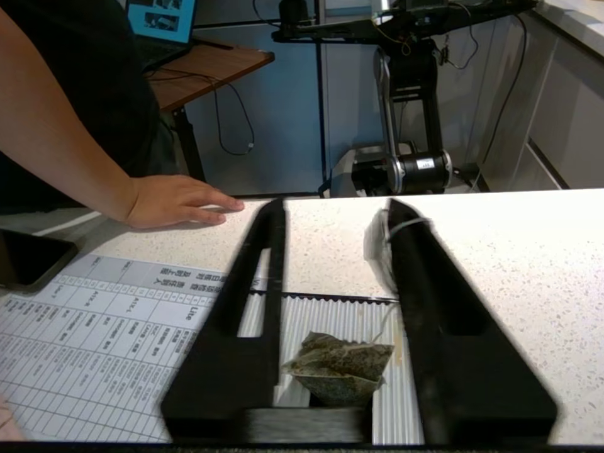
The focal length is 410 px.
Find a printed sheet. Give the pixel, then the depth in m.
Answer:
(106, 340), 0.417 m

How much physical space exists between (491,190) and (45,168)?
66.26 inches

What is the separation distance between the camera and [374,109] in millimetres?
1755

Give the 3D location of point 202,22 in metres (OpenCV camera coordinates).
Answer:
(-0.339, -0.696, 1.401)

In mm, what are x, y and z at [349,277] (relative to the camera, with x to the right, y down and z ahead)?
(52, 56, 456)

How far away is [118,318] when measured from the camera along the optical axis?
43.7 centimetres

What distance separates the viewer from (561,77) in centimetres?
116.7

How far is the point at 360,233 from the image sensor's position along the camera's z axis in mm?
507

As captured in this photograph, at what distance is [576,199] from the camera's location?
515 mm

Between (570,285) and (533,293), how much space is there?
0.136 feet

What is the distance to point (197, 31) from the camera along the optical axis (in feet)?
4.619

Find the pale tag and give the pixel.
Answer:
(380,252)

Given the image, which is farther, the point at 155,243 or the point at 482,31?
the point at 482,31

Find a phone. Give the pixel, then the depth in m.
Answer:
(3, 254), 0.508 m

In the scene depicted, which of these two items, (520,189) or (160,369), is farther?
(520,189)

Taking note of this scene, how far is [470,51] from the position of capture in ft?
4.860

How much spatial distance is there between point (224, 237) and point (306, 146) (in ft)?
4.569

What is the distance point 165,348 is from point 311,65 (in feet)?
4.729

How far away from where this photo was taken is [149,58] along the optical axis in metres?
1.205

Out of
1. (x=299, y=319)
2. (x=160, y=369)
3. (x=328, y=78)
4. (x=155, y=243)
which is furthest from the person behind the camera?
(x=328, y=78)
